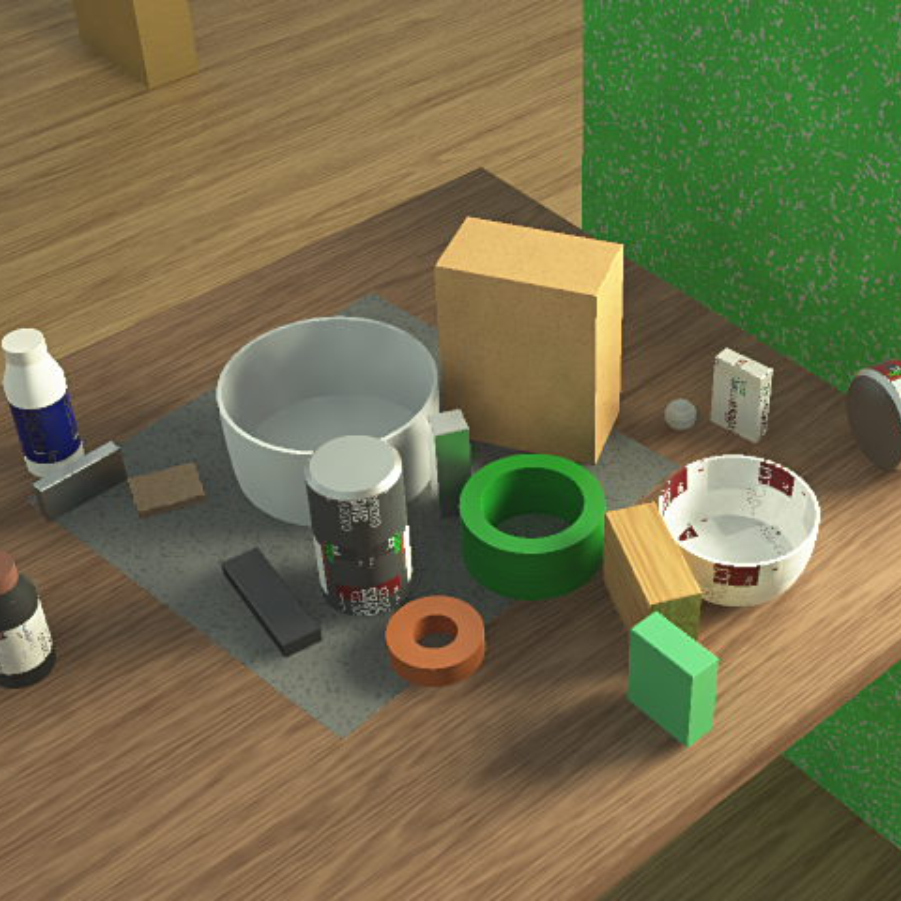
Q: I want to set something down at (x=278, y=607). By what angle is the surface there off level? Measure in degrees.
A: Approximately 0°
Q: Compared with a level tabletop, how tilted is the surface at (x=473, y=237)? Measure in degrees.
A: Approximately 0°
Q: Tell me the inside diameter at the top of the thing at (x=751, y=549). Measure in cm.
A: Approximately 11.2 cm
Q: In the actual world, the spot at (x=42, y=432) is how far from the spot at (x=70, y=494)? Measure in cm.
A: Approximately 5.3 cm
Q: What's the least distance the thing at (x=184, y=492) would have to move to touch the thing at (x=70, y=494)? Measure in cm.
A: Approximately 0.8 cm
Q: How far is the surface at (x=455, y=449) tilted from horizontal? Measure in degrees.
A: Approximately 90°
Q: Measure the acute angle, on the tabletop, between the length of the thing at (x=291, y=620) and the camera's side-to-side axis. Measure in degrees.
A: Approximately 59°
